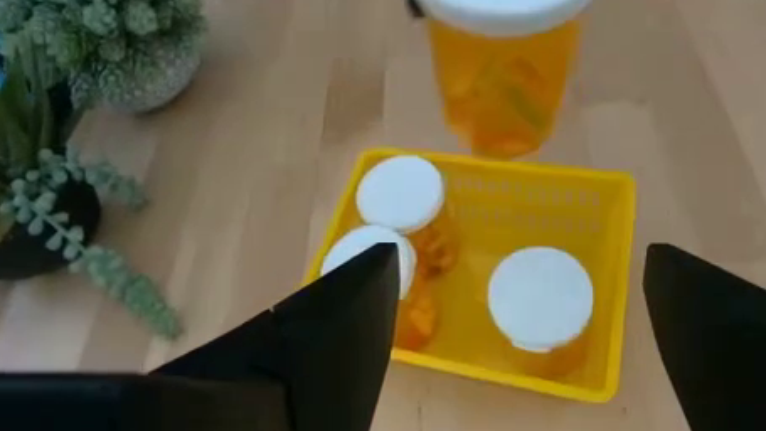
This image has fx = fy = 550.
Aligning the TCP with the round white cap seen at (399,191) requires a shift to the left.
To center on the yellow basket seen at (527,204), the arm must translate right.
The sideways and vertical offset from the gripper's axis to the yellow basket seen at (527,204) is 25 mm to the right and 65 mm down.
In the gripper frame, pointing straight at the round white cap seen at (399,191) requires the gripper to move down.
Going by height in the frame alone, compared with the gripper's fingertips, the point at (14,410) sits lower.
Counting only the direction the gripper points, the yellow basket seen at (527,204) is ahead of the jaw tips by 184 mm.
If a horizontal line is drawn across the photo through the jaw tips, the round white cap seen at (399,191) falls above it.
